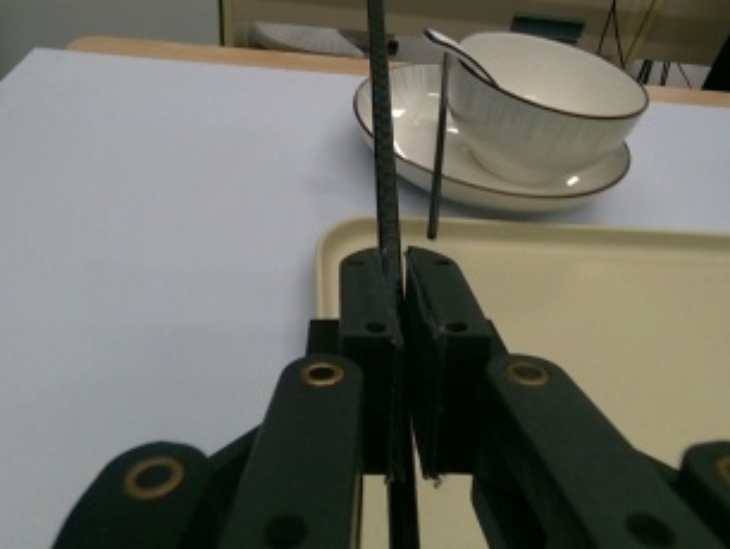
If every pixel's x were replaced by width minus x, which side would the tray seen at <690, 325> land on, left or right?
left

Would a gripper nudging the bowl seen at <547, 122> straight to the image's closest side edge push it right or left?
right

